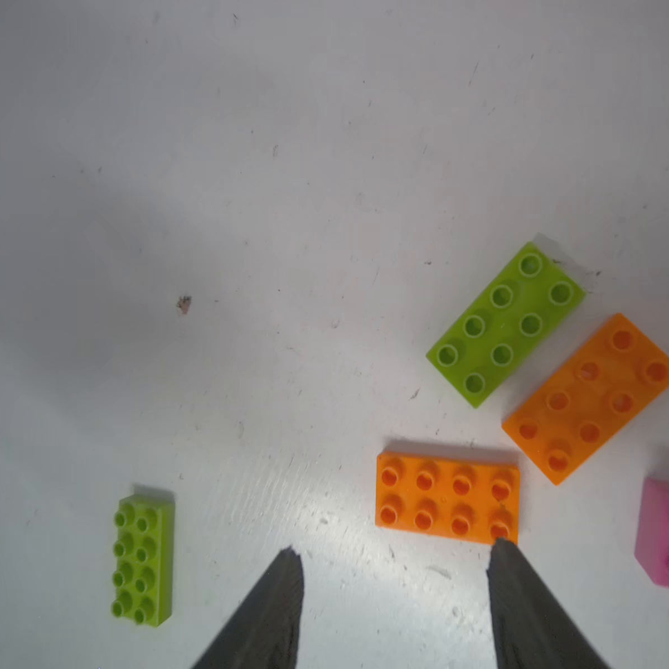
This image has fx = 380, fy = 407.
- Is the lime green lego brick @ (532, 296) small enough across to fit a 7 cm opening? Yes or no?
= yes
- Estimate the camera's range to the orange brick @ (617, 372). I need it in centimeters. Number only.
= 14.4
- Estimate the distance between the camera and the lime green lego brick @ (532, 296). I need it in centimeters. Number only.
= 15.4
